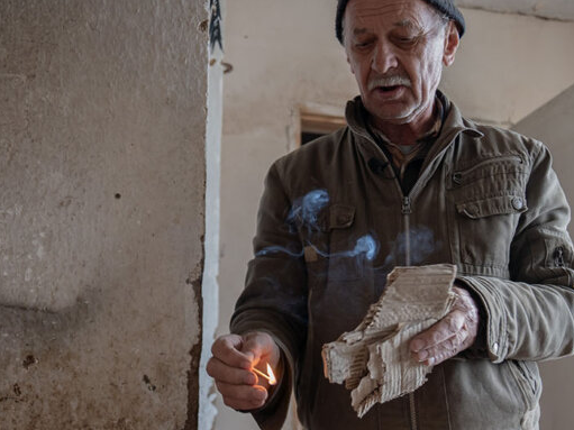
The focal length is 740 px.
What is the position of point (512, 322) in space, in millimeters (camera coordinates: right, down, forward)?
(437, 209, 1433)

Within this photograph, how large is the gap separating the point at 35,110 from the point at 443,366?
1.02 meters

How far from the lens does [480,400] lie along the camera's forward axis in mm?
1539

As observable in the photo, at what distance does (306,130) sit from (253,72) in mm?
535

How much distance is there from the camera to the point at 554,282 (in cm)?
165

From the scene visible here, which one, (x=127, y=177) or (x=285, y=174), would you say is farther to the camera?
(x=285, y=174)

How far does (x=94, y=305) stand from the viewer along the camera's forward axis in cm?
152

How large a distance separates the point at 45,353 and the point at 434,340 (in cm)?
77

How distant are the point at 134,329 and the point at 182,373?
14 centimetres

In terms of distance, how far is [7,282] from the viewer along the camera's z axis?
149cm

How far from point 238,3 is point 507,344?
11.5 feet

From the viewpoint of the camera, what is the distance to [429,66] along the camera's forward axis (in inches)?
71.0

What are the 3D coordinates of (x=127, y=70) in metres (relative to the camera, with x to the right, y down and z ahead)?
(-0.35, -0.32, 1.65)

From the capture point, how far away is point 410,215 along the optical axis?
172 centimetres

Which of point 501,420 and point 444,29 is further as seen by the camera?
point 444,29

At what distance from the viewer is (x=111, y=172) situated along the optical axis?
5.21 ft

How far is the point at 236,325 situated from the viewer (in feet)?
5.62

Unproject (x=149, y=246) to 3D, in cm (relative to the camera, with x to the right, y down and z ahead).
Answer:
(-29, 7, 157)

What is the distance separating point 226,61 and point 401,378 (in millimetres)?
3405

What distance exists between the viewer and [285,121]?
4406 mm

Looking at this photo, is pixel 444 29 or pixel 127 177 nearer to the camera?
pixel 127 177
